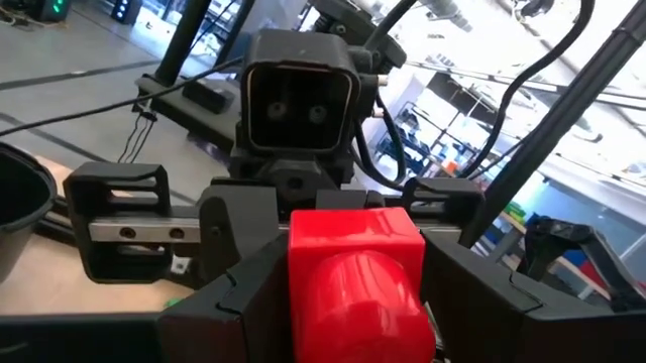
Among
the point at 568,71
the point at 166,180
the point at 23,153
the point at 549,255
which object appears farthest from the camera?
the point at 568,71

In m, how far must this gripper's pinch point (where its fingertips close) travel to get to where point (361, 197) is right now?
0.035

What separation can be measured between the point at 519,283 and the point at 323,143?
115 mm

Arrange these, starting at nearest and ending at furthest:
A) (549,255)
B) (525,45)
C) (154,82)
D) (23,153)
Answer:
(23,153) → (549,255) → (154,82) → (525,45)

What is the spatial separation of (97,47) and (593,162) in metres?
6.346

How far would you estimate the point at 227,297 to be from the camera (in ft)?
0.209

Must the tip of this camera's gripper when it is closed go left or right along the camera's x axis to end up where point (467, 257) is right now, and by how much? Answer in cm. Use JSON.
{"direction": "right", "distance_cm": 2.6}

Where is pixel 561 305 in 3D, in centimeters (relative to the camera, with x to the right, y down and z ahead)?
(4.3, 2.2, 5.9)

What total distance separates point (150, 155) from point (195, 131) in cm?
193.7

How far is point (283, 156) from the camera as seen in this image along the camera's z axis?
166mm

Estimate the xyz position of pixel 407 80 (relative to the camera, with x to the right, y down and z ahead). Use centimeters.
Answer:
(119.2, -153.0, 475.6)

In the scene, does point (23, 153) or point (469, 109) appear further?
point (469, 109)

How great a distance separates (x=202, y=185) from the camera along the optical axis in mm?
2538

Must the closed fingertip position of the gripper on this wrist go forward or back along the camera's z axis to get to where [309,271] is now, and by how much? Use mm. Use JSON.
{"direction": "back", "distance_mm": 31}

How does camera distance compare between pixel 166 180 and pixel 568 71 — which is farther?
pixel 568 71

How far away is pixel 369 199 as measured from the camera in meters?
0.144

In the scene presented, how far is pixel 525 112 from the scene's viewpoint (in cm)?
410.3

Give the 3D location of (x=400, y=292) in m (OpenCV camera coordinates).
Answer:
(0.016, 0.023, 0.069)

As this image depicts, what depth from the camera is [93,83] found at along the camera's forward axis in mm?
2902

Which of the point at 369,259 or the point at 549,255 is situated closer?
the point at 369,259

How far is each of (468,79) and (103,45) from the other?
465.3 cm

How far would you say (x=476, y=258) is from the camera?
8.1cm

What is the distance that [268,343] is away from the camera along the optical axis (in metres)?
0.076

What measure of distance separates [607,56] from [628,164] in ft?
16.379

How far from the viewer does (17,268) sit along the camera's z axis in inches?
15.70

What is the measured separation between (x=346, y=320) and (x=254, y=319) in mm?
19

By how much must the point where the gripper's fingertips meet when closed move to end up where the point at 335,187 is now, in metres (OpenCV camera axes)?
(-0.005, -0.018, 0.054)
